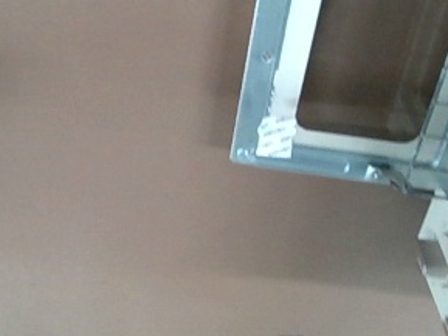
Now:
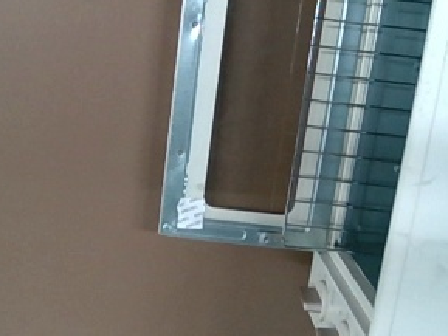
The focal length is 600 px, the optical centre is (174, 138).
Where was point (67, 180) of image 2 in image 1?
[108, 82]
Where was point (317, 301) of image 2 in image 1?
[441, 264]
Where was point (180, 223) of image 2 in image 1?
[261, 150]
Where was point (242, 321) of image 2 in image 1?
[326, 254]
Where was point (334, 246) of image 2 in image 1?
out of view
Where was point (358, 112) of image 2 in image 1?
out of view
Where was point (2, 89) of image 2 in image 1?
out of view
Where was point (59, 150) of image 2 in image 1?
[97, 43]
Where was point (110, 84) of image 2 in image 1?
out of view
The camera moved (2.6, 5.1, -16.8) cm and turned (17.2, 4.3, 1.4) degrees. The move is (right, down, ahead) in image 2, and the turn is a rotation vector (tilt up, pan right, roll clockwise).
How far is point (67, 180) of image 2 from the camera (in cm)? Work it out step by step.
In image 1: (108, 82)
Lens distortion: small
Without the rotation = (108, 82) rotated by (-17.2, -4.3, -1.4) degrees = (61, 267)
Parallax in y = 267 - 180 = 87 px
Pixels from centre = 267 - 138 = 129 px
Depth = (focal length × move down - pixels from centre × move ahead) / parallax = (600 × 5.1 - 129 × (-16.8)) / 87 = (3060 - (-2167.2)) / 87 = 5227.2 / 87 = 60.1 cm
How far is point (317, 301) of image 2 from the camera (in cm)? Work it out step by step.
In image 1: (441, 264)
Lens distortion: small
Without the rotation = (441, 264) rotated by (-17.2, -4.3, -1.4) degrees = (421, 457)
Parallax in y = 457 - 301 = 156 px
Pixels from centre = 457 - 138 = 319 px
Depth = (focal length × move down - pixels from centre × move ahead) / parallax = (600 × 5.1 - 319 × (-16.8)) / 156 = (3060 - (-5359.2)) / 156 = 8419.2 / 156 = 54.0 cm
